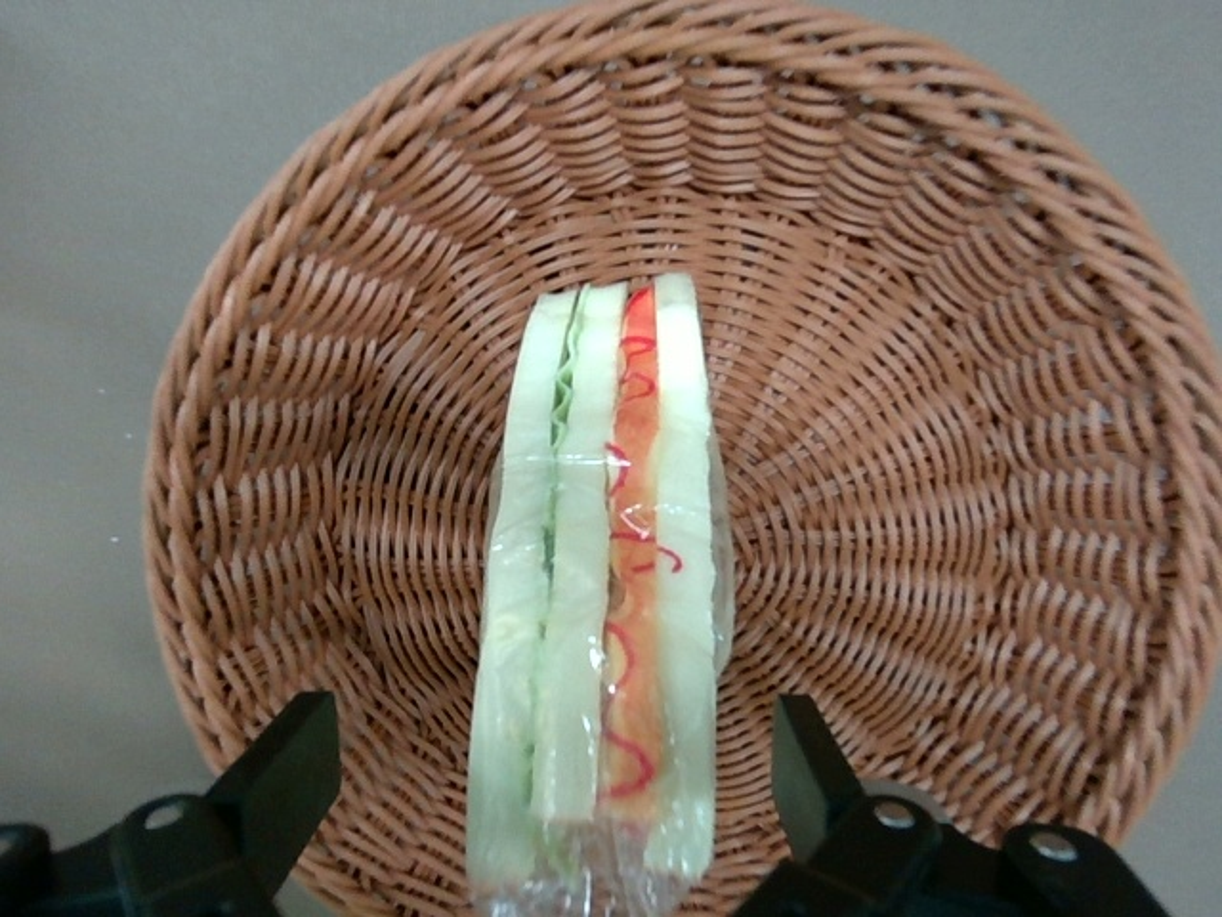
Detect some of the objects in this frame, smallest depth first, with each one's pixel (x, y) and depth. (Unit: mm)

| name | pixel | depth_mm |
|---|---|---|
| wrapped sandwich | [606, 621] | 146 |
| brown wicker basket | [967, 402] | 231 |

